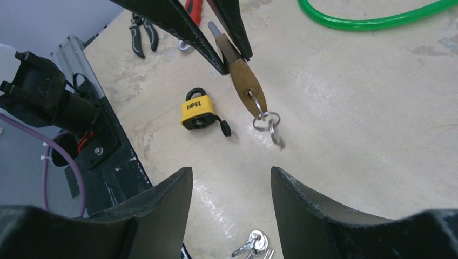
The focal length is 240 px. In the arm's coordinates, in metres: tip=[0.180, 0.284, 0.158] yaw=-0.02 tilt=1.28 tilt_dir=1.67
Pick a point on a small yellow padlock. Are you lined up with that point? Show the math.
Small yellow padlock: at (199, 117)
Where the gripper would land if lowered straight down: (278, 205)
Offset right in the image ≈ -0.091 m
Offset up in the image ≈ 0.117 m
Image right, in the arm's axes = (cos(yaw), sin(yaw)) = (cos(-0.02), sin(-0.02)) = (1.000, -0.020)
Image up, in the arm's axes = (-sin(yaw), cos(yaw)) = (0.020, 1.000)
Move = offset right × image right + offset up × image up = -0.091 × (1.000, -0.020) + 0.117 × (0.020, 1.000) = (-0.089, 0.119) m
Target = tip + move = (0.180, 0.284) + (-0.089, 0.119) = (0.091, 0.403) m
Distance to move = √((-0.089)² + 0.119²) = 0.149 m
Lined up (within 0.02 m)? 0.149 ≥ 0.02, so no
